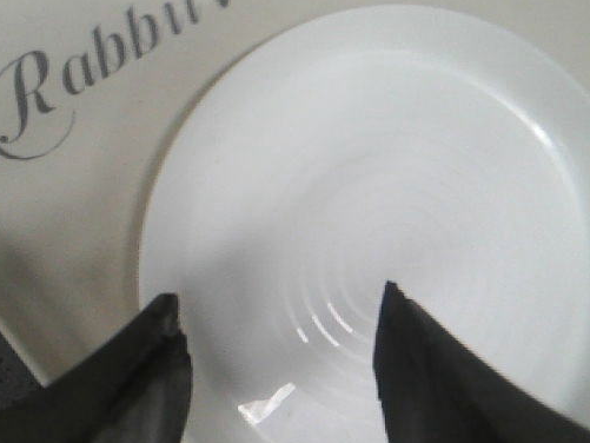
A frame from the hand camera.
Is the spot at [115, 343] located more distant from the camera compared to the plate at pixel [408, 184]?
No.
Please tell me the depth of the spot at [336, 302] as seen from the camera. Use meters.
0.205m.
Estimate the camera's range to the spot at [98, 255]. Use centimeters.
19.1cm.
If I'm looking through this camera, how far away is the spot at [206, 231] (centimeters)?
19.6cm.
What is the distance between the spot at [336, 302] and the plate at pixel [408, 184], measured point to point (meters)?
0.051m.
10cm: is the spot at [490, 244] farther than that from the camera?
Yes.
